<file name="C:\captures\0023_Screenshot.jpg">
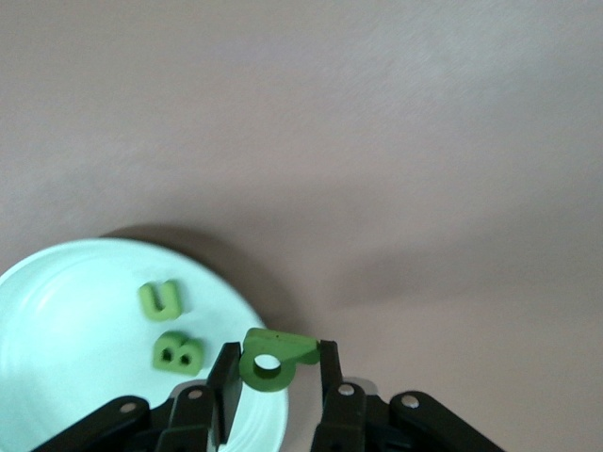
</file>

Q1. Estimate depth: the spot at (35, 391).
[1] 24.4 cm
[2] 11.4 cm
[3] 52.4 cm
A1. 1

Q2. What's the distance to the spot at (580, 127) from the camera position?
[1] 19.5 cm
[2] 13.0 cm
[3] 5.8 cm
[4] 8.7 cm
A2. 1

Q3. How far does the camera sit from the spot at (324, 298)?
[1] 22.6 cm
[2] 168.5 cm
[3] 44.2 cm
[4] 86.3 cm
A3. 1

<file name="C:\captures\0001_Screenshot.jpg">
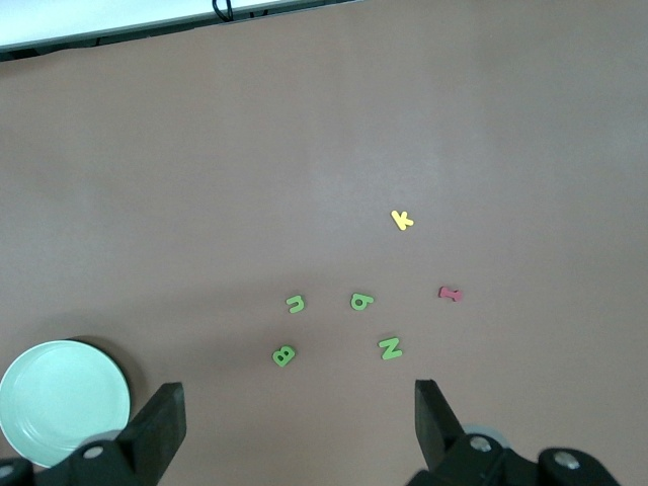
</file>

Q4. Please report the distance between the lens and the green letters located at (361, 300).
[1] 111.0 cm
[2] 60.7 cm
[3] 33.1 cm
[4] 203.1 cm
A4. 2

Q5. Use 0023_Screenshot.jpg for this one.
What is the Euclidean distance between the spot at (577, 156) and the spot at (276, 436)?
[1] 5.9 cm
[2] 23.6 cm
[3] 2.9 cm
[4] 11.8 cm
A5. 2

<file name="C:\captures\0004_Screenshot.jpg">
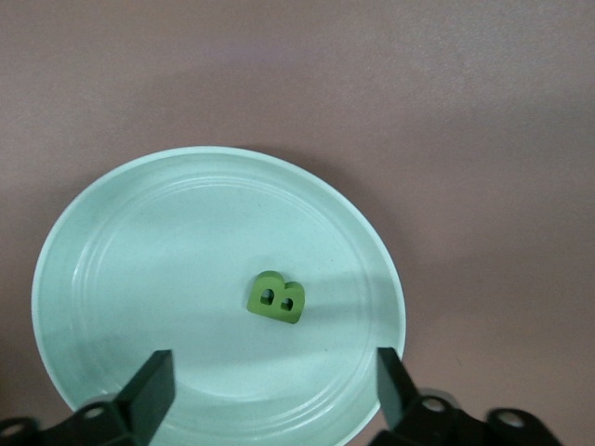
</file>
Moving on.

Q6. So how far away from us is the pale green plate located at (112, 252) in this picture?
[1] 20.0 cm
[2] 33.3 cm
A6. 1

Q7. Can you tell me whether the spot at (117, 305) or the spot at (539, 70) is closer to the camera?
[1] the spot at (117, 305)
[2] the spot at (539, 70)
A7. 2

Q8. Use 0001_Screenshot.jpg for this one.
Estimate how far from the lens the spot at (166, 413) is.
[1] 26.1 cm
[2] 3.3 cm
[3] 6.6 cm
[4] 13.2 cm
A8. 4

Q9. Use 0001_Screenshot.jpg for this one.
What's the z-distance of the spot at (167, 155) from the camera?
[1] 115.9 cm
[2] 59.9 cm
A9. 2

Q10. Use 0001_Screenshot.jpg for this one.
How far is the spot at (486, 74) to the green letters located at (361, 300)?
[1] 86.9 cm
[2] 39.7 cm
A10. 2

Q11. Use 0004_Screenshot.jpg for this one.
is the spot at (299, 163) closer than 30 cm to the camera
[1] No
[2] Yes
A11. 2

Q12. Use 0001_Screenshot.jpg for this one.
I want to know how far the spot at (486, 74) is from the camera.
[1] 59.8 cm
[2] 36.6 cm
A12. 1

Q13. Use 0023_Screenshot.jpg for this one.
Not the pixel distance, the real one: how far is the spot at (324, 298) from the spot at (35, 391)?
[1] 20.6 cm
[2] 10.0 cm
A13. 1

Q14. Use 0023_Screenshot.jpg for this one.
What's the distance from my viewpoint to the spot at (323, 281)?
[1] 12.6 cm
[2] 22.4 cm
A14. 2

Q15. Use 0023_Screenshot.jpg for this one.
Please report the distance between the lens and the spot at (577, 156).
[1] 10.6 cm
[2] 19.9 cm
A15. 2

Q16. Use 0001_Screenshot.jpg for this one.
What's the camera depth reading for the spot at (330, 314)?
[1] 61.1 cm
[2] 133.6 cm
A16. 1

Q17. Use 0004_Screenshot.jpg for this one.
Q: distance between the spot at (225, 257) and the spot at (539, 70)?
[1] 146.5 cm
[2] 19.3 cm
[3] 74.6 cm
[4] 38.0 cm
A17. 2

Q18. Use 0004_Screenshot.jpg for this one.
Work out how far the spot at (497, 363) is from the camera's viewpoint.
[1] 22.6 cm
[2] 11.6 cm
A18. 1

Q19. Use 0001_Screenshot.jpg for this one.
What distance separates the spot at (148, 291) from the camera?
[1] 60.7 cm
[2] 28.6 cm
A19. 1

